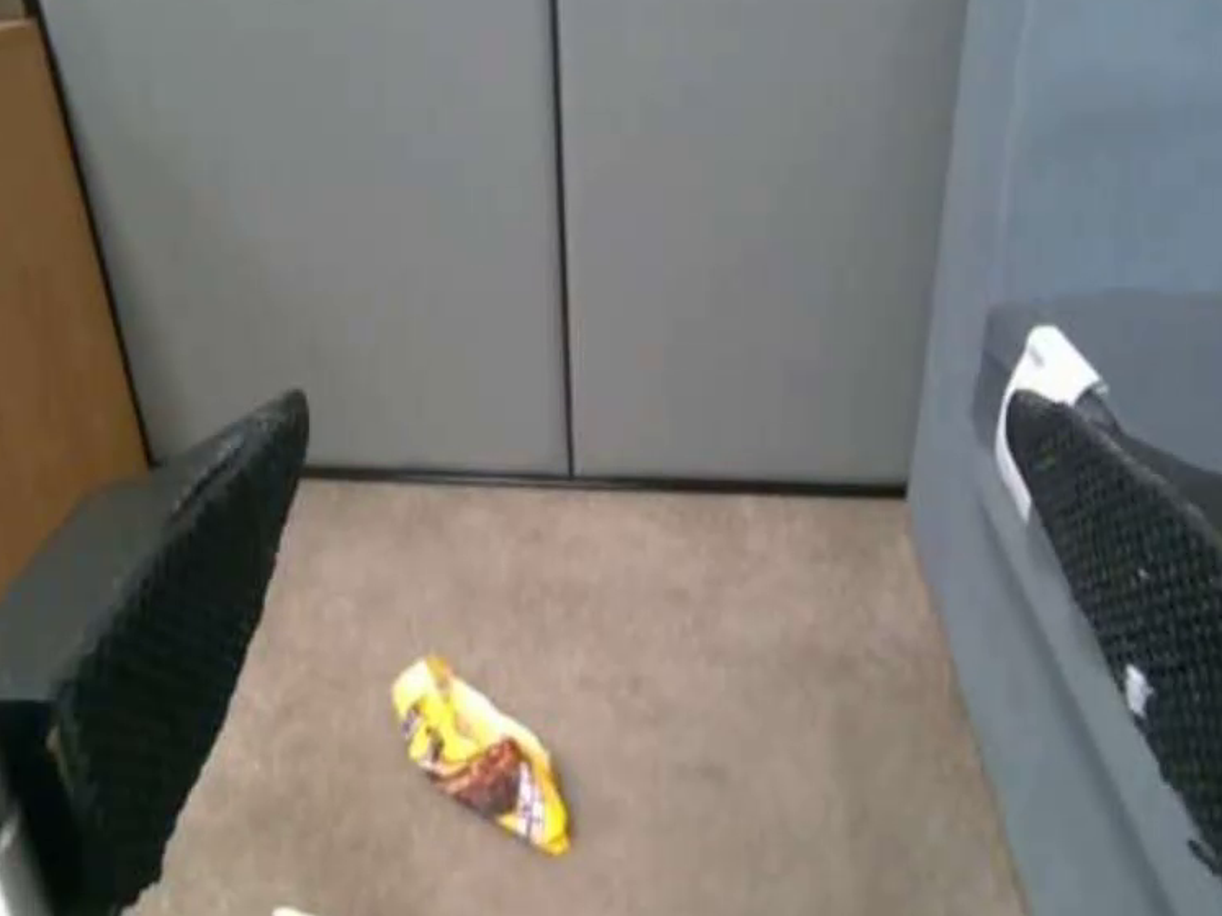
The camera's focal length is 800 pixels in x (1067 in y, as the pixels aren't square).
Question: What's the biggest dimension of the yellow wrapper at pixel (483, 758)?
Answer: 18.8 cm.

